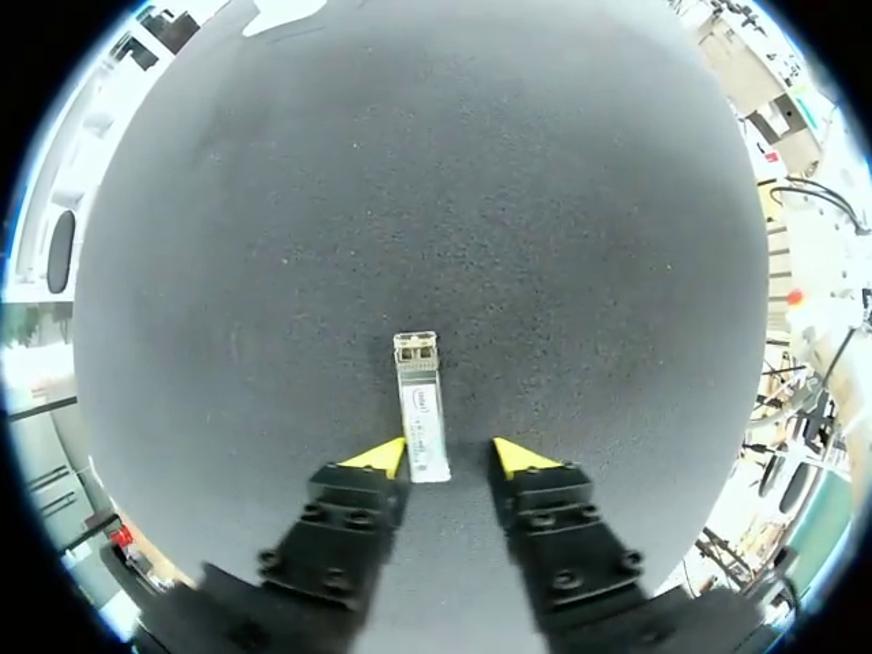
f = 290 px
<question>Is the optical module more than 3 centimetres in width?</question>
<answer>No</answer>
